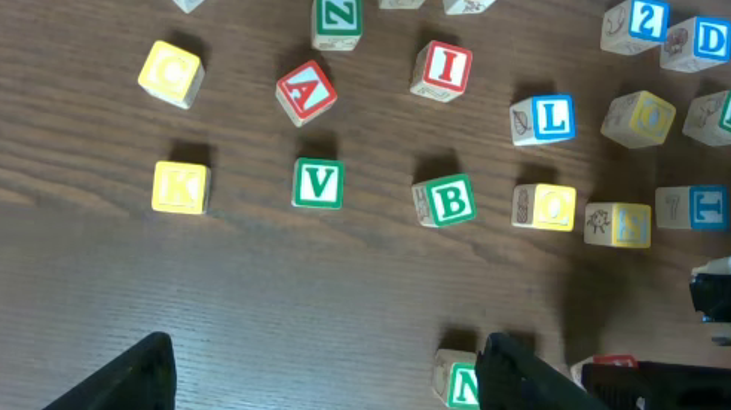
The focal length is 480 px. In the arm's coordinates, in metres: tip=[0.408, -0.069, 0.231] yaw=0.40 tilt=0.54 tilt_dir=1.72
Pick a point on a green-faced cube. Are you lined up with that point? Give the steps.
Green-faced cube: pixel (338, 5)
Going straight down, the gripper lands at: (269, 260)
Offset right in the picture ≈ 0.040 m
Offset up in the picture ≈ 0.167 m
Picture right, in the arm's axes = (cos(yaw), sin(yaw)) = (cos(0.40), sin(0.40)) = (0.921, 0.389)
Picture up, in the arm's axes = (-sin(yaw), cos(yaw)) = (-0.389, 0.921)
Move = offset right × picture right + offset up × picture up = 0.040 × (0.921, 0.389) + 0.167 × (-0.389, 0.921) = (-0.028, 0.169) m
New position = tip + move = (0.408, -0.069) + (-0.028, 0.169) = (0.380, 0.100) m
Distance to move = √((-0.028)² + 0.169²) = 0.171 m
Lined up (within 0.02 m)? 0.171 ≥ 0.02, so no
